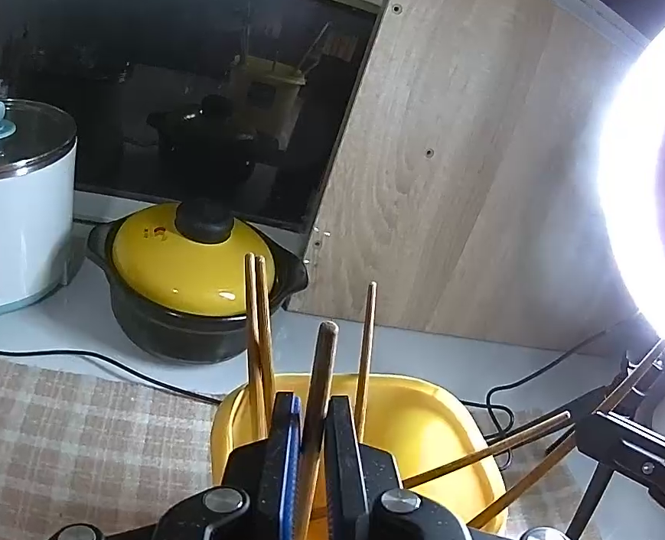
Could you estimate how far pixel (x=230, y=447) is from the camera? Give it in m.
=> I'd say 0.190 metres.
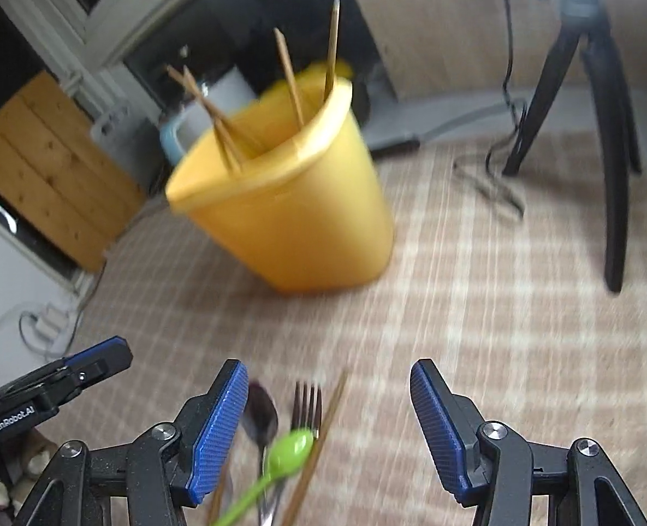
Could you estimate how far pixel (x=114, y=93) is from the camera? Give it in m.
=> I'd say 0.643 metres.
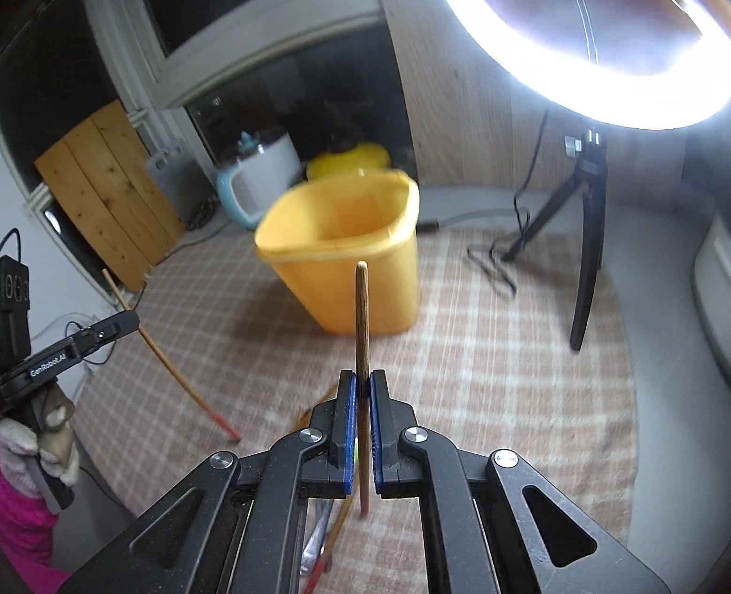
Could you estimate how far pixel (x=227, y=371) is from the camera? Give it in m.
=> I'd say 0.338 metres.
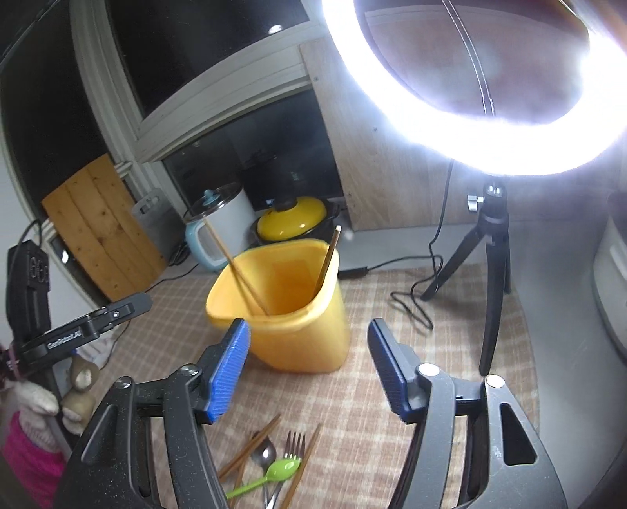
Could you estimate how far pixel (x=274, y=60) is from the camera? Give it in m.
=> I'd say 0.360 metres.
